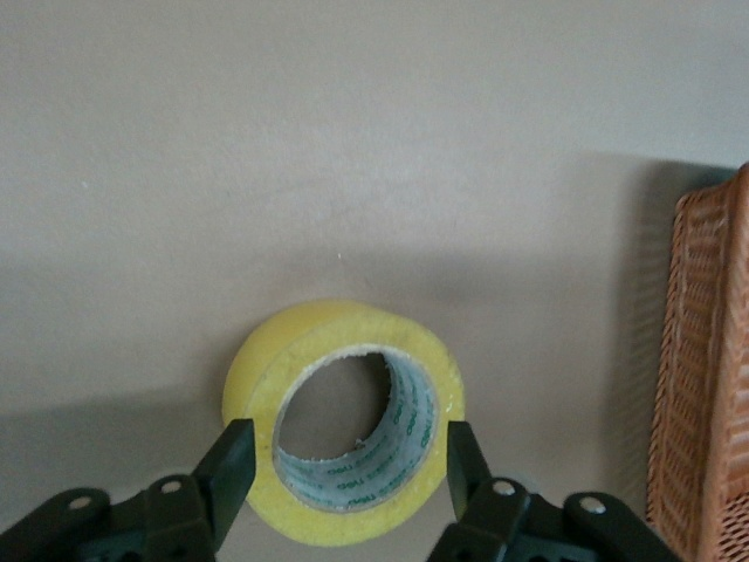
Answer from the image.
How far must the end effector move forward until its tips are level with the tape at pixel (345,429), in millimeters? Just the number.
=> 85
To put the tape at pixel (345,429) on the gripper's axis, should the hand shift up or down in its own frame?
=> down
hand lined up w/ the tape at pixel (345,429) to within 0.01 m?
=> no
